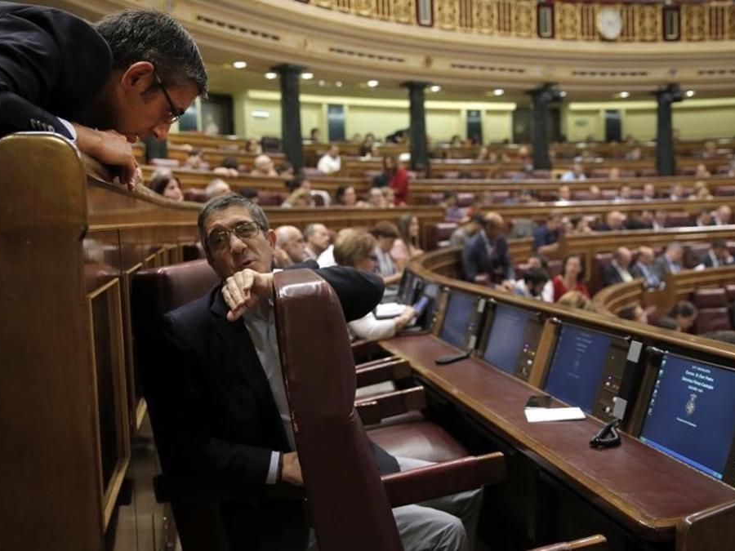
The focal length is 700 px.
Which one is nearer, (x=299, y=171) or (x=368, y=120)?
(x=299, y=171)

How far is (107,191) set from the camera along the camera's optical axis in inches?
32.0

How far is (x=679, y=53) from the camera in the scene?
11209mm

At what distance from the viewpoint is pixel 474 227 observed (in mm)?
5165

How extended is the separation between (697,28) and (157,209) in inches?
464

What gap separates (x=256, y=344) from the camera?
1.24 meters

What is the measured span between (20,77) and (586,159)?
11765 mm

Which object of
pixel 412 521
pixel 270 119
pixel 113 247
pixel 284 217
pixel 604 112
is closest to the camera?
pixel 113 247

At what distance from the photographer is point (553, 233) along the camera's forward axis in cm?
680

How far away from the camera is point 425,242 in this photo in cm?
689

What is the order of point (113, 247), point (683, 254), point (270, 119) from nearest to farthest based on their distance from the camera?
point (113, 247)
point (683, 254)
point (270, 119)

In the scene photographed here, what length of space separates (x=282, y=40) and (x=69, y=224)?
26.7 ft

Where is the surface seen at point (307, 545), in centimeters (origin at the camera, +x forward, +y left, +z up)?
(123, 11, -47)

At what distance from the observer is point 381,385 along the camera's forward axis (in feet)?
9.79

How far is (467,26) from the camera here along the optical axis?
396 inches

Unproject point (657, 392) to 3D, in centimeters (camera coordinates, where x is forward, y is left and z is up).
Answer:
(142, -58, -23)

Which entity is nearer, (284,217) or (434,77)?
(284,217)

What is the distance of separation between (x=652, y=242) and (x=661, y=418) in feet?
19.6

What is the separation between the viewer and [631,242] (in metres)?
6.78

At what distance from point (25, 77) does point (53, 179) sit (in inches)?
5.5

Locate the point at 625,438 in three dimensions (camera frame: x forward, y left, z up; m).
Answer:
(1.41, -0.51, -0.33)

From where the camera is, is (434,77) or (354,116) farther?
(354,116)

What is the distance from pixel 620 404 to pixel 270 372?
2.46ft
